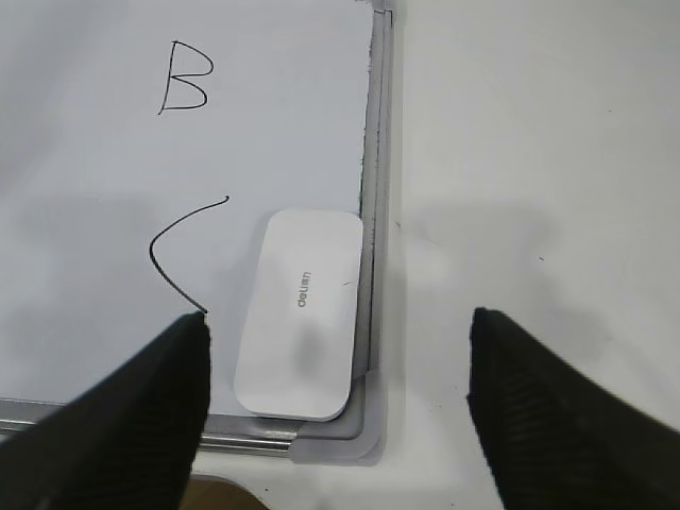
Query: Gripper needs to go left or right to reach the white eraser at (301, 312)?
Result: left
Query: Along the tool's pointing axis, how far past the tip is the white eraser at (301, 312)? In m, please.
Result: approximately 0.142 m
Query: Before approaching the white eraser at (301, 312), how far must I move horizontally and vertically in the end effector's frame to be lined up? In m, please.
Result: 0.017 m to the left and 0.083 m down
